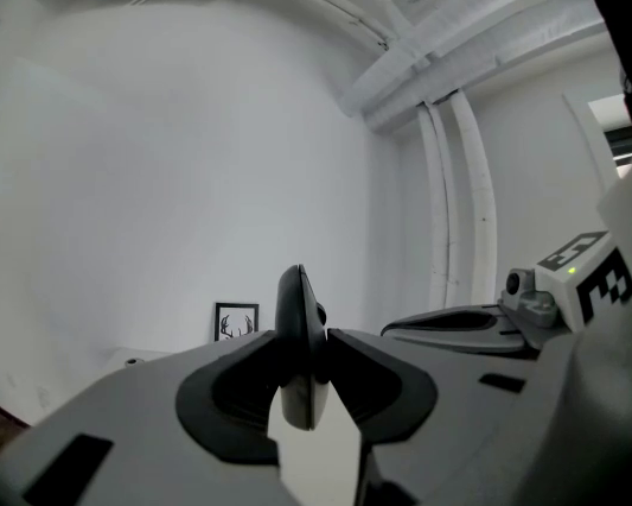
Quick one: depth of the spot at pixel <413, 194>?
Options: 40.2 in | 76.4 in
40.2 in
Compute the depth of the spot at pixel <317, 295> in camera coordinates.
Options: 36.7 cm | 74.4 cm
74.4 cm
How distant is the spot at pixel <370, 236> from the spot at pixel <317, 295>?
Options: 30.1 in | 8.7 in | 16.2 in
16.2 in
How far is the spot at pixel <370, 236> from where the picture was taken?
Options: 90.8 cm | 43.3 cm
90.8 cm
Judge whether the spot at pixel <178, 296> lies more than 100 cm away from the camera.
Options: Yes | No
No
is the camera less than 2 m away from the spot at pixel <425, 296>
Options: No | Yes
Yes
